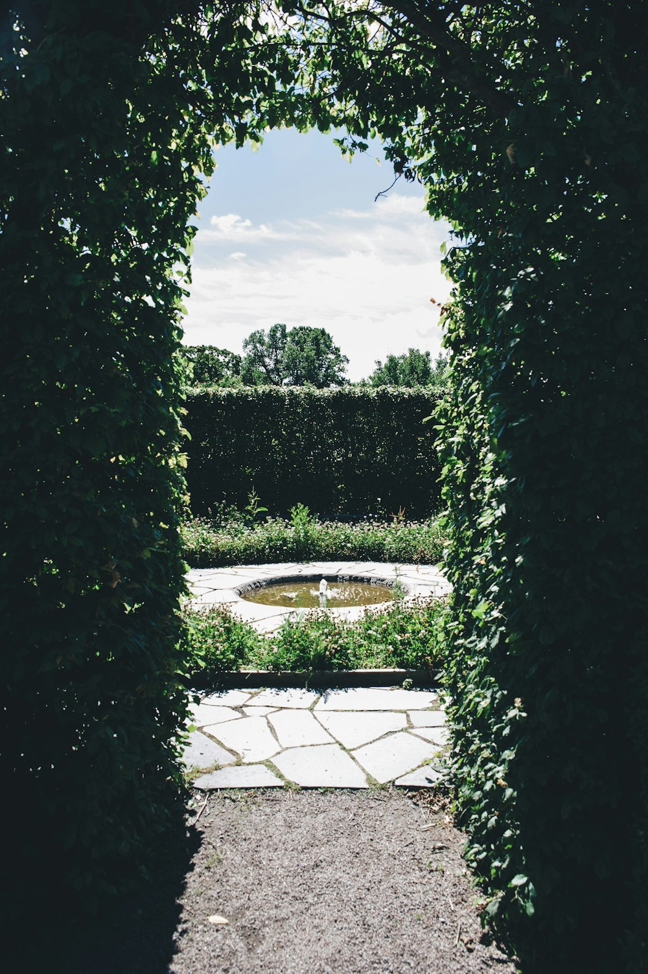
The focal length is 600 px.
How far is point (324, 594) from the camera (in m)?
7.473
